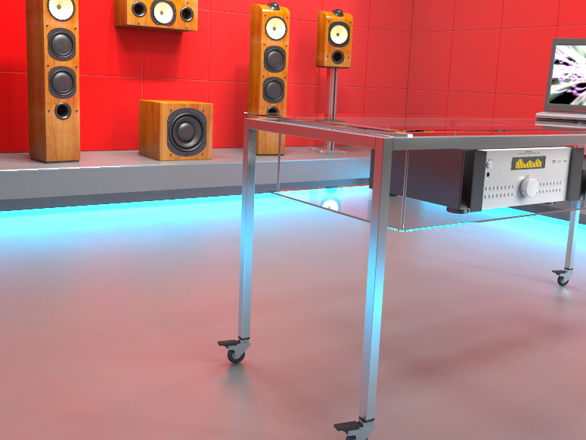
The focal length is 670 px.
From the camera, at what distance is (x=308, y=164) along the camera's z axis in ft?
15.0

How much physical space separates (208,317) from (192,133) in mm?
2227

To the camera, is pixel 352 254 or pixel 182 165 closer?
pixel 352 254

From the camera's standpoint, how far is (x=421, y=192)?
1.67 m

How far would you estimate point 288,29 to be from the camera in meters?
4.57

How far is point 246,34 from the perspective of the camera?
16.4 feet

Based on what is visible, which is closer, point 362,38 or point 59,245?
point 59,245

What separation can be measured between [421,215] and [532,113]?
3.78m

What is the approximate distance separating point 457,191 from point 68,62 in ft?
9.55

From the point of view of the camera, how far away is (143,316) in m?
2.21

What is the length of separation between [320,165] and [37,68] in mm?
1893

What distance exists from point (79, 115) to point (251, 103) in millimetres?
1276

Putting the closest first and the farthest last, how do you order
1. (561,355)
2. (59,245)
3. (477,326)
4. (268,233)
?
(561,355), (477,326), (59,245), (268,233)

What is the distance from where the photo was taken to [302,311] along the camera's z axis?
2.31m

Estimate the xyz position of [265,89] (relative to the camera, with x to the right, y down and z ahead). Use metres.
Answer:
(-0.19, -0.90, 4.60)

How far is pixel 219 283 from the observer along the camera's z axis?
2.59 meters

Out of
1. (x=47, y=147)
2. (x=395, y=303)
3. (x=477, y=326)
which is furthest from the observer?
(x=47, y=147)

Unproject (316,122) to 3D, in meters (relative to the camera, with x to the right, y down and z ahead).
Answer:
(0.05, -0.22, 1.49)

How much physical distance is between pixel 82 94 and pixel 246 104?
125 centimetres

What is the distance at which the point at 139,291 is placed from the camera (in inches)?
96.8

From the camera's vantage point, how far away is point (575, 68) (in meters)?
2.36

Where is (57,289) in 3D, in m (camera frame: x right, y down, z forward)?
(-0.84, 0.25, 2.45)
